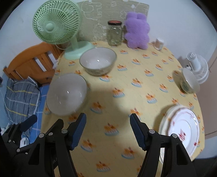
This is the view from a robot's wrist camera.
Taking depth into account, the wide grey-white bowl at <66, 94> and the yellow patterned counter at <142, 82> are 26 cm apart.
The wide grey-white bowl at <66, 94> is farther from the camera than the spot at <165, 136> by 17 cm.
The camera is separated from the yellow patterned counter at <142, 82> by 29 cm.
